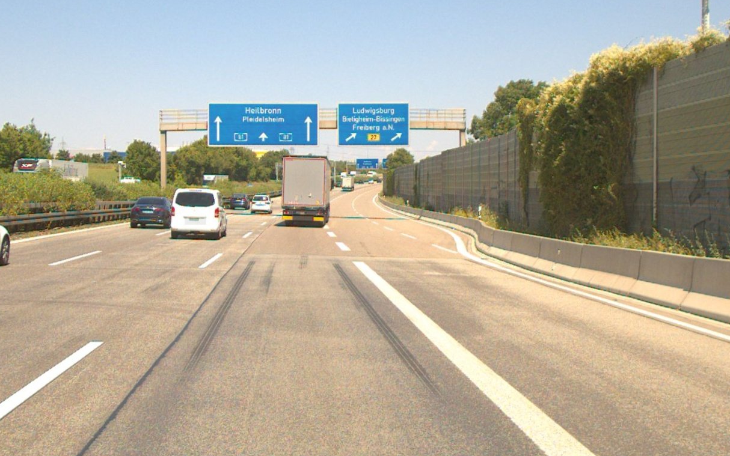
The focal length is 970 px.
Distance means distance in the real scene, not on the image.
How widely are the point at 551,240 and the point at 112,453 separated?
1926 cm

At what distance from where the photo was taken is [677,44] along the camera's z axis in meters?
21.6

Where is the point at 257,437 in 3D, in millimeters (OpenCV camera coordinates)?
(-711, 1315, 6415)

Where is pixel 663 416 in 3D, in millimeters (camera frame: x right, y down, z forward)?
(2244, 1351, 7460)

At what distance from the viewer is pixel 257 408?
24.2 ft

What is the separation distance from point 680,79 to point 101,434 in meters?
17.5

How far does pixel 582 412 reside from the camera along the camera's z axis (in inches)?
295

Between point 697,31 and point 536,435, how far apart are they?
15.3 m

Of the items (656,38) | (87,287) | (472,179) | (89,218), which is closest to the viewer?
(87,287)

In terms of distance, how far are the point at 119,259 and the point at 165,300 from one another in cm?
1003

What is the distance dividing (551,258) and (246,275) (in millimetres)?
7860

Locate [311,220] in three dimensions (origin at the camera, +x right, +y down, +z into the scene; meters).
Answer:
(-3.11, -0.38, 56.37)

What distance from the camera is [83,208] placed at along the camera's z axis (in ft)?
149

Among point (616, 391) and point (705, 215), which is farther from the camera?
point (705, 215)

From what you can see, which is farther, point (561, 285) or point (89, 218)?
point (89, 218)

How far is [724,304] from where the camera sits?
14366 mm

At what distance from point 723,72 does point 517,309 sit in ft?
24.4

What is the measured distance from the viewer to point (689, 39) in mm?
20105

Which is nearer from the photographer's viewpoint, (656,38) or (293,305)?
(293,305)

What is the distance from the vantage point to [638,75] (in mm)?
23348

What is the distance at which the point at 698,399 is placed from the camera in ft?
26.6

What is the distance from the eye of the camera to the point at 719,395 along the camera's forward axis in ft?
27.2

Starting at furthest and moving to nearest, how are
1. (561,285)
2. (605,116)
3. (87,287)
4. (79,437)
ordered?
(605,116) → (561,285) → (87,287) → (79,437)
